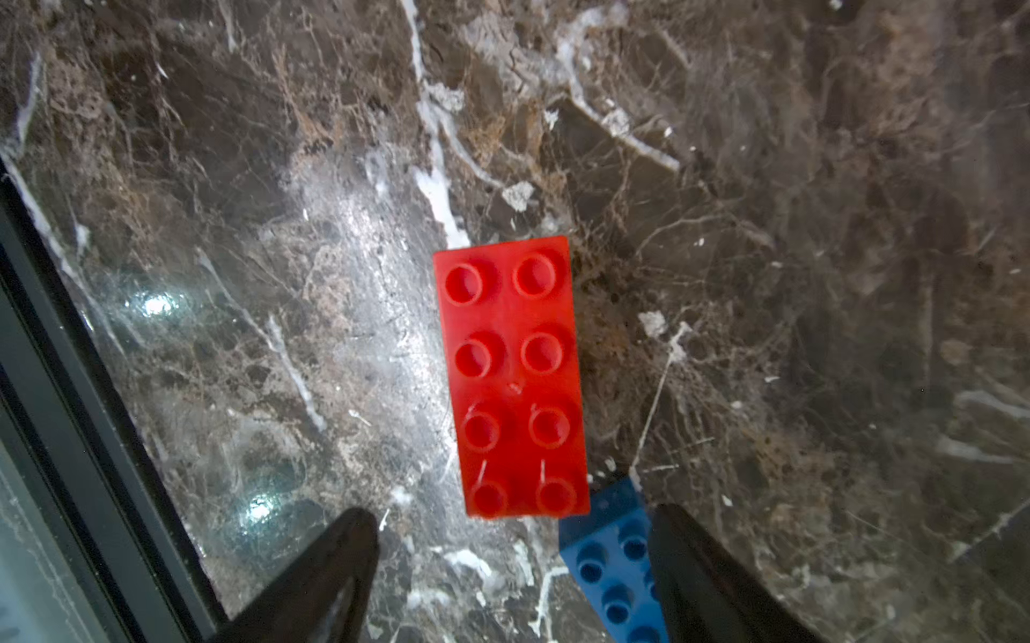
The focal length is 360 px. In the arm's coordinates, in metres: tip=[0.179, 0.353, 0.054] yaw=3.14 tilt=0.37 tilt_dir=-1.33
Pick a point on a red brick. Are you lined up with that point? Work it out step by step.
Red brick: pixel (513, 379)
Where the gripper would land: (526, 447)
Gap right in the image ≈ 0.000 m
Gap up in the image ≈ 0.039 m
Image right, in the arm's axes = (cos(yaw), sin(yaw)) = (cos(3.14), sin(3.14)) = (-1.000, 0.002)
Image up, in the arm's axes = (-sin(yaw), cos(yaw)) = (-0.002, -1.000)
Move = gap right × image right + gap up × image up = 0.000 × (-1.000, 0.002) + 0.039 × (-0.002, -1.000) = (0.000, -0.039) m
New position = tip + move = (0.179, 0.353) + (0.000, -0.039) = (0.179, 0.314) m
Length of the move = √(0.000² + (-0.039)²) = 0.039 m
Lined up (within 0.02 m)? 0.039 ≥ 0.02, so no
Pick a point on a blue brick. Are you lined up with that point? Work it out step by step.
Blue brick: pixel (610, 563)
Where the gripper would land: (526, 447)
Gap right in the image ≈ 0.030 m
Gap up in the image ≈ -0.027 m
Image right, in the arm's axes = (cos(yaw), sin(yaw)) = (cos(3.14), sin(3.14)) = (-1.000, 0.002)
Image up, in the arm's axes = (-sin(yaw), cos(yaw)) = (-0.002, -1.000)
Move = gap right × image right + gap up × image up = 0.030 × (-1.000, 0.002) + (-0.027) × (-0.002, -1.000) = (-0.030, 0.027) m
New position = tip + move = (0.179, 0.353) + (-0.030, 0.027) = (0.149, 0.380) m
Length of the move = √((-0.030)² + 0.027²) = 0.040 m
Lined up (within 0.02 m)? 0.040 ≥ 0.02, so no
